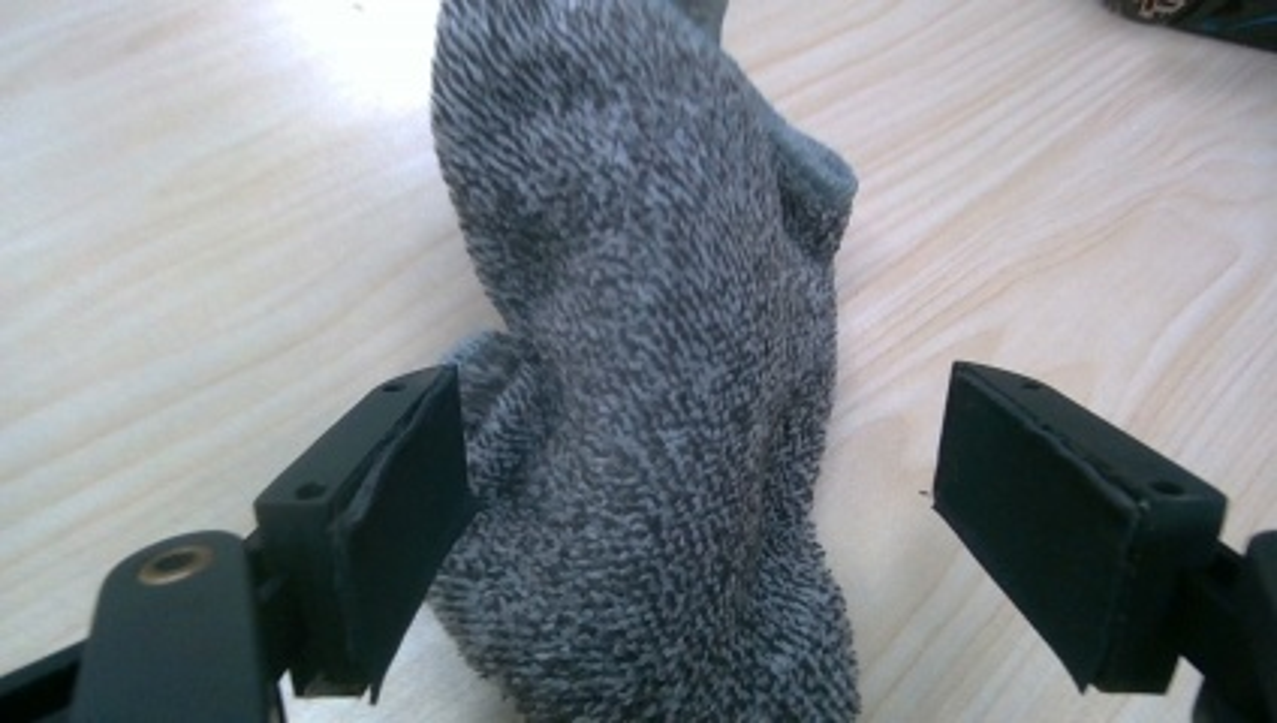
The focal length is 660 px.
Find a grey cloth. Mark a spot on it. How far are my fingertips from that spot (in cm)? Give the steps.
Where the fingertips would meet: pixel (694, 405), depth ≈ 11.4 cm
Grey cloth: pixel (636, 597), depth ≈ 9.4 cm
Ahead = object depth - fingertip depth = 9.4 - 11.4 = -2.0 cm
Right of the fingertips ≈ -1.0 cm
Down from the fingertips ≈ 2.6 cm
Straight-line distance = √(ahead² + right² + down²) = √((-2.0)² + (-1.0)² + 2.6²) = 3.4 cm
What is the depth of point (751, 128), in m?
0.123
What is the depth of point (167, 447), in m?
0.141
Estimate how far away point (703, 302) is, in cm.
10.2
